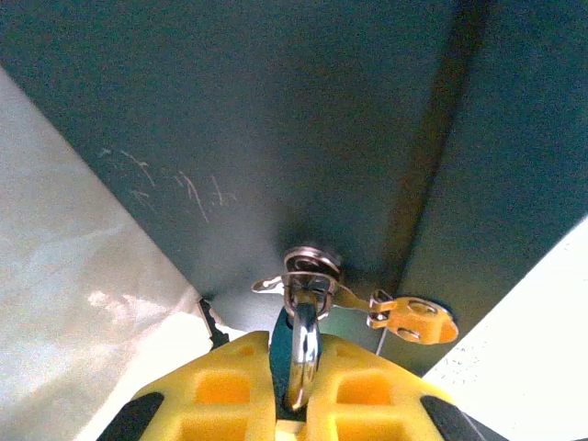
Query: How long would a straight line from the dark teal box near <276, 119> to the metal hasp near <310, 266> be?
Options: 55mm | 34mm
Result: 34mm
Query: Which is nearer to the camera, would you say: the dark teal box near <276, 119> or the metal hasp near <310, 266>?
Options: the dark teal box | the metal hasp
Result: the dark teal box
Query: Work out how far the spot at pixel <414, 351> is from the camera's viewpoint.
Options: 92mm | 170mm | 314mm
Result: 92mm
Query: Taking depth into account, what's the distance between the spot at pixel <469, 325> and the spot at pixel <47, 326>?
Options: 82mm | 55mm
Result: 82mm
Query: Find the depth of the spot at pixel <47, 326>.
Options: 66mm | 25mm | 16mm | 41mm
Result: 66mm
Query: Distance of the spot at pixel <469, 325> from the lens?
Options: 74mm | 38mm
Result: 74mm
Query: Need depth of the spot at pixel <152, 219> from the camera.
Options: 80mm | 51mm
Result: 80mm
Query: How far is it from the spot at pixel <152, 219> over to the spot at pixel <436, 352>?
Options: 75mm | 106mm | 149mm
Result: 75mm
